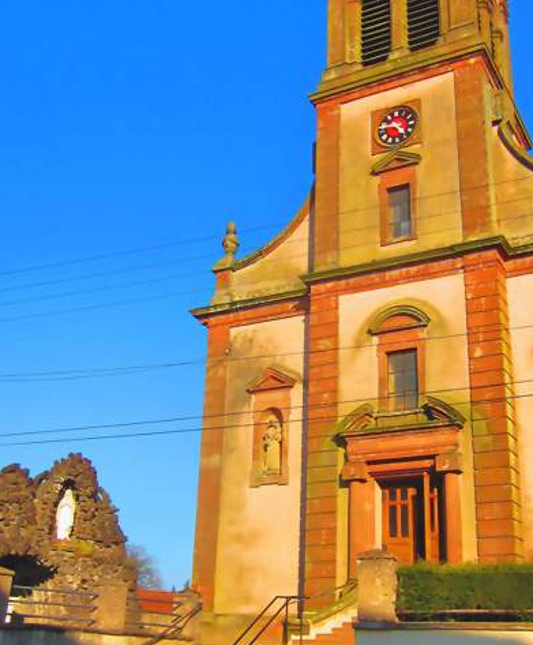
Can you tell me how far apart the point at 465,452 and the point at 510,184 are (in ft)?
22.1

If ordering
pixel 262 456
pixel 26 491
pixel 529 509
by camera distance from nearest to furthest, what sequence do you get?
pixel 529 509 < pixel 262 456 < pixel 26 491

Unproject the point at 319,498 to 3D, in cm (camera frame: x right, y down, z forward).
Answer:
(122, 400, 2095)

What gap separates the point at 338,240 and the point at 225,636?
990cm

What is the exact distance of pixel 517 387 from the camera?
1981cm

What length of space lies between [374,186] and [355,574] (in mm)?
9645

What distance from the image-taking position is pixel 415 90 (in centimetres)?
2356

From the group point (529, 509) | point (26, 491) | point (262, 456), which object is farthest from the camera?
point (26, 491)

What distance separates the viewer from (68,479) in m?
27.6

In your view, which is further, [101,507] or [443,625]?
[101,507]

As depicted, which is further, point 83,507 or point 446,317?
point 83,507

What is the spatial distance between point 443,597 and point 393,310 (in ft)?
31.7

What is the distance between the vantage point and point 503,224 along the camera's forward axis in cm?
2144

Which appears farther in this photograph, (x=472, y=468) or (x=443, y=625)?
(x=472, y=468)

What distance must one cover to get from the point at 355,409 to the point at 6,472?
1171 centimetres

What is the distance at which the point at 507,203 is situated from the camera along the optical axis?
21.6 m

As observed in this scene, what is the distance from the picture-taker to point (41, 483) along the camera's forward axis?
89.6 feet

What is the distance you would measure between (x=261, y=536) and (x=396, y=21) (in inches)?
559

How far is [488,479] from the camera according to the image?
18820mm

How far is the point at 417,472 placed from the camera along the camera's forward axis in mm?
19943

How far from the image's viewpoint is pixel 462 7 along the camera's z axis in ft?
77.2

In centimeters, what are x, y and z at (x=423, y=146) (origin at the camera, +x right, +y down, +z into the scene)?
(399, -448, 2287)

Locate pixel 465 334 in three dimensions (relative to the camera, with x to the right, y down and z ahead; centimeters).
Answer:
(446, 27, 2024)
